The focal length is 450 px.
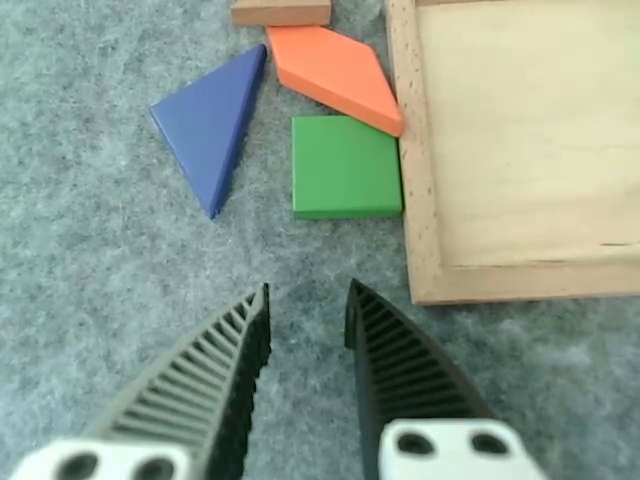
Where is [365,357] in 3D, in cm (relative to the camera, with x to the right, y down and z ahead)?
(1.2, 2.7, 9.9)

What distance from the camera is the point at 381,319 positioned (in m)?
0.11

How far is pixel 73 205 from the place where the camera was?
15.4 cm

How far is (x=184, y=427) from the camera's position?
81mm

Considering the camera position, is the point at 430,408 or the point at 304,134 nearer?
the point at 430,408

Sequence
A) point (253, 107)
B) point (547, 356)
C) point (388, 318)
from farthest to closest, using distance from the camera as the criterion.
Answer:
point (253, 107) > point (547, 356) > point (388, 318)

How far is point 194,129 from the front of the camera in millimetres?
151

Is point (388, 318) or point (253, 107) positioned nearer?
point (388, 318)

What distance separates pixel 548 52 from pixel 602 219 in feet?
0.19

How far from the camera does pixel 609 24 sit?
153mm

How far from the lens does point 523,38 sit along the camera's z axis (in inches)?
5.99

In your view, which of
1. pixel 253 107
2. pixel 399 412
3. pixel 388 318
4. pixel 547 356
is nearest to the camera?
pixel 399 412

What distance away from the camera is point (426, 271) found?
0.446 feet

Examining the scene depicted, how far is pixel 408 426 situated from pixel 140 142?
0.420ft

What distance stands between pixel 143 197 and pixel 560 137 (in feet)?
0.45

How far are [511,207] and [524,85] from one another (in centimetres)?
4.2

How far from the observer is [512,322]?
139mm

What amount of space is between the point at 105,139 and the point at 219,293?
0.07 metres

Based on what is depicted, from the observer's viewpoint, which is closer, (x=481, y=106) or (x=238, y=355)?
(x=238, y=355)

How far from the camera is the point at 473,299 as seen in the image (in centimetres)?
13.3

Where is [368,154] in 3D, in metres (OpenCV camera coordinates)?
(0.019, -0.026, 0.145)

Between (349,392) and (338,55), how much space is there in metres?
0.11

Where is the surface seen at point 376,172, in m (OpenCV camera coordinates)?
(0.021, -0.020, 0.144)
